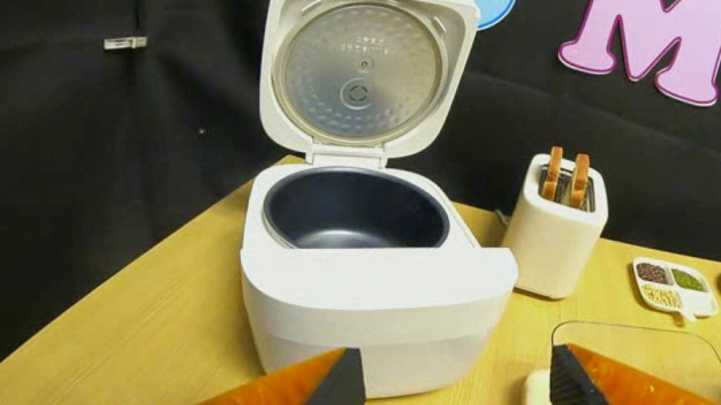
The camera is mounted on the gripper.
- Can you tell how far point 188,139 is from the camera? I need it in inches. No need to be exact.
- Roughly 38 in
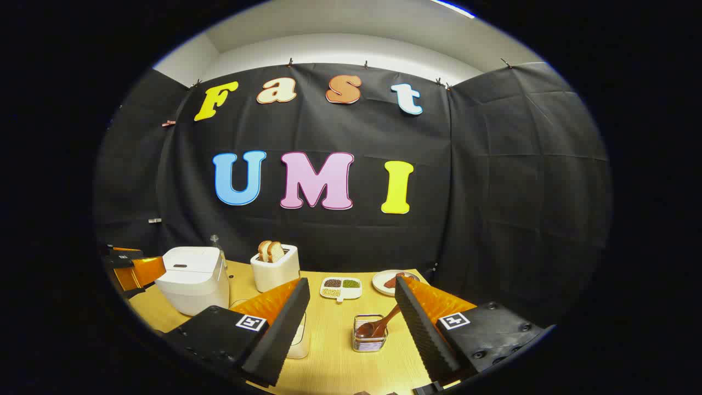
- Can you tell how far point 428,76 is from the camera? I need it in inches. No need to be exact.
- Roughly 39 in
